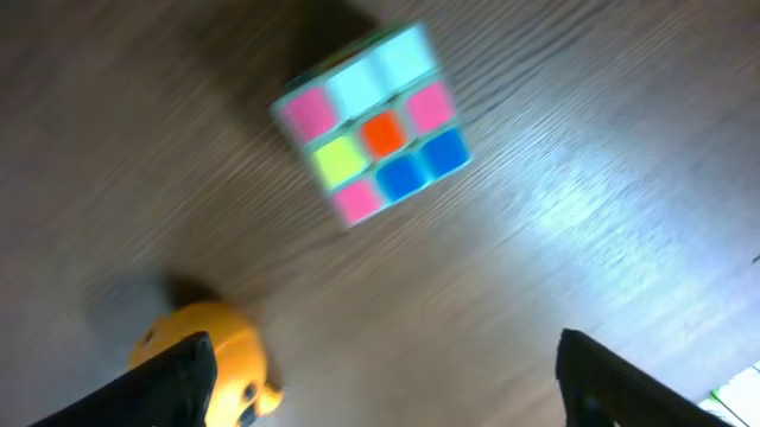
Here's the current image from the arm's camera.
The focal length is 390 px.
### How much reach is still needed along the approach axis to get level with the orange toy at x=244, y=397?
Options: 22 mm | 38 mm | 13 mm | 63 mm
63 mm

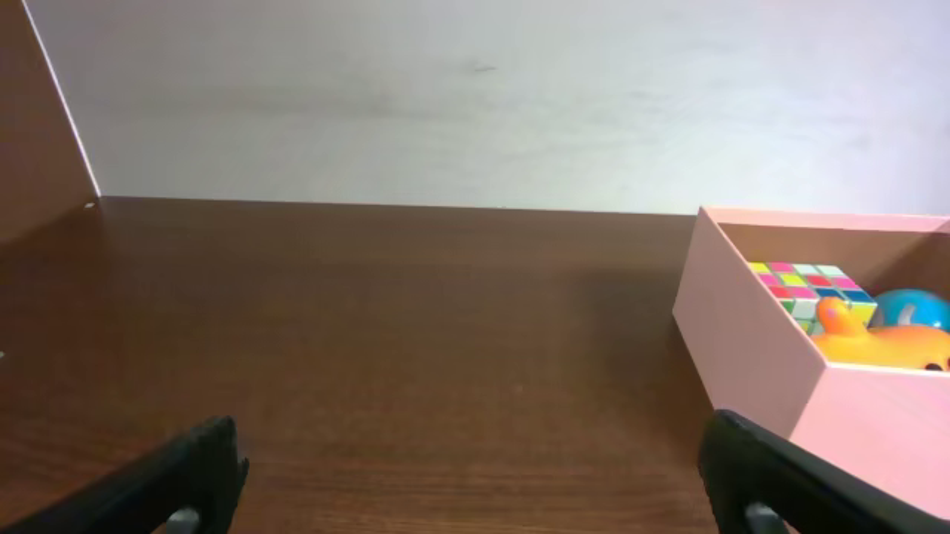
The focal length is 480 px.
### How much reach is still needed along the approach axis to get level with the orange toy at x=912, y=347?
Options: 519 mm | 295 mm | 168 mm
168 mm

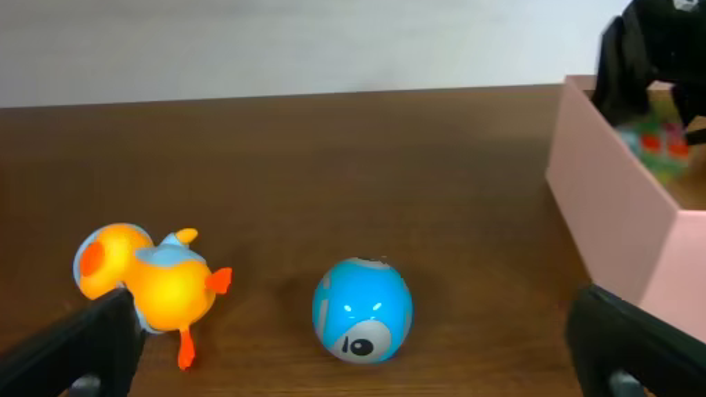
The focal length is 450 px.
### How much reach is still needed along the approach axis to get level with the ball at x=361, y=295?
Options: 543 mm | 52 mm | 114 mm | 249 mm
114 mm

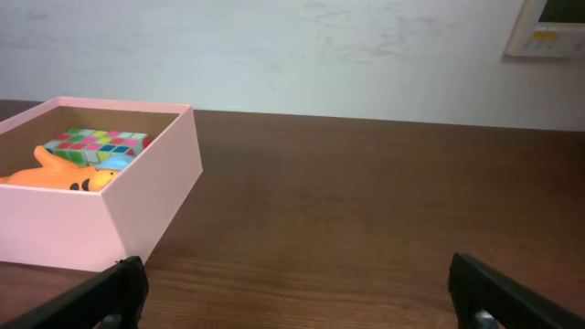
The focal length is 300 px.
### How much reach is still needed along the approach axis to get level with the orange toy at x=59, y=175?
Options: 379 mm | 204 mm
204 mm

